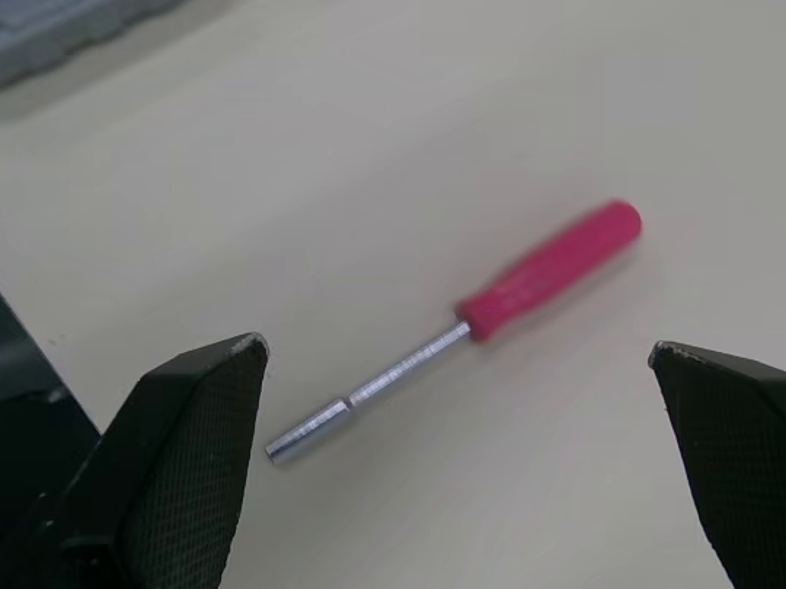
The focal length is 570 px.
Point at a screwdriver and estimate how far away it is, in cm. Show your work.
Pixel: (569, 256)
Edges: (268, 457), (636, 212)
Span in the image = √((636 − 268)² + (457 − 212)²) = 442 px
Real span ≈ 17.1 cm
Depth = focal length × real span / span in the image = 570 × 17.1 / 442 = 22.1 cm
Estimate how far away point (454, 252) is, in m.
0.23
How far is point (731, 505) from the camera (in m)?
0.08
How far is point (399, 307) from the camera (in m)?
0.22
